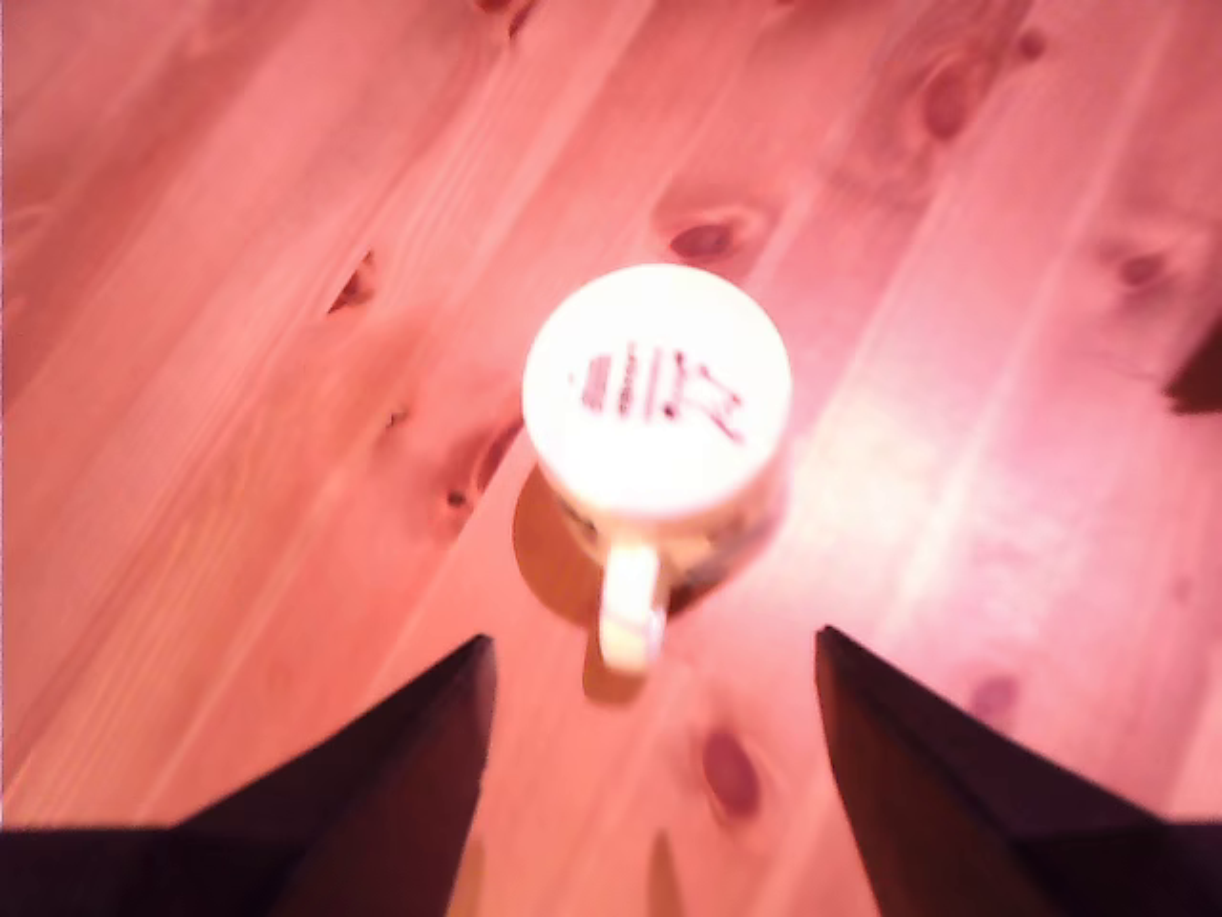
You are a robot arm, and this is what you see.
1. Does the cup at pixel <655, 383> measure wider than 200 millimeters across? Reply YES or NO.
NO
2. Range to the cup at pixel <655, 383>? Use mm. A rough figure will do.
230 millimeters
